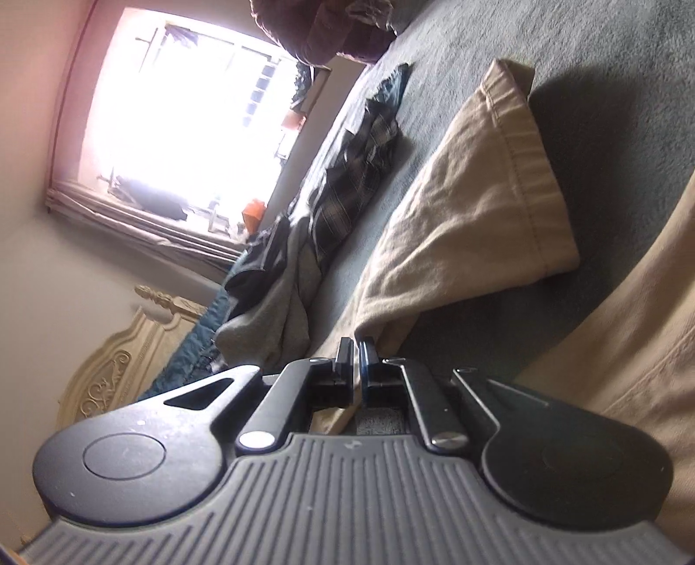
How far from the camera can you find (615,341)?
3.03 inches

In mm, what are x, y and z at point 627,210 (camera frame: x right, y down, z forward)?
(104, -26, 85)

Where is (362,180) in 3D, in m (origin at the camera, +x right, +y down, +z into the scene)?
(0.020, -0.136, 0.418)

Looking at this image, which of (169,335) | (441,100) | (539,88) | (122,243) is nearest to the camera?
(539,88)

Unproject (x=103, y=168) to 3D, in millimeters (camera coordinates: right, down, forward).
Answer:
(-2193, -994, 2170)

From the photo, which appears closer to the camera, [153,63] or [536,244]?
[536,244]

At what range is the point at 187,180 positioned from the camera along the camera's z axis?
2.50 m

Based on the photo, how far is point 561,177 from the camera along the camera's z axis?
123 mm

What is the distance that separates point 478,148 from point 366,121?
1.264 feet

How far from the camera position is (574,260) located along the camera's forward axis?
0.10m

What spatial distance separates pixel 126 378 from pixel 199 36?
8.235 feet

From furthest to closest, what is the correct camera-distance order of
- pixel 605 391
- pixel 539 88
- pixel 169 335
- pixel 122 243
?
pixel 122 243 → pixel 169 335 → pixel 539 88 → pixel 605 391

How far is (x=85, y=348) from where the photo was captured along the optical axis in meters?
1.38

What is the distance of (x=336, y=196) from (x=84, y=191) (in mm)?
2657

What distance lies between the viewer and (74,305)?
1514 millimetres

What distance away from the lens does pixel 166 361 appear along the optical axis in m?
1.58

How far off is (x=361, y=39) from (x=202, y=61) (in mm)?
1978

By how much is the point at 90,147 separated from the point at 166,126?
75.9cm

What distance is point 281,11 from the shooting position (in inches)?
31.17

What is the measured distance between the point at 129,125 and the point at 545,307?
307.1 cm

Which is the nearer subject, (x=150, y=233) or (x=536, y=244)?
(x=536, y=244)

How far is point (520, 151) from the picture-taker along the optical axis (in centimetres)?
12.4

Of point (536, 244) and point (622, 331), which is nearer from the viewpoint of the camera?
point (622, 331)
